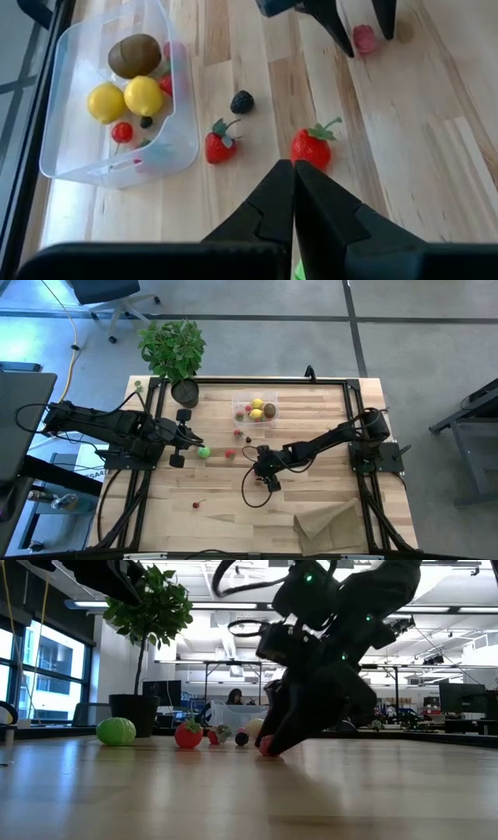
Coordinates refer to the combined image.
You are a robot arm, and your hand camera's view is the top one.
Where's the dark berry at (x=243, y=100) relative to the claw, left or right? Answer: In the photo, the dark berry at (x=243, y=100) is found to the left of the gripper.
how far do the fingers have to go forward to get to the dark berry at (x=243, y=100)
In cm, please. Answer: Only counting the approach direction, the dark berry at (x=243, y=100) is forward of the fingertip plane by 24.1 centimeters.
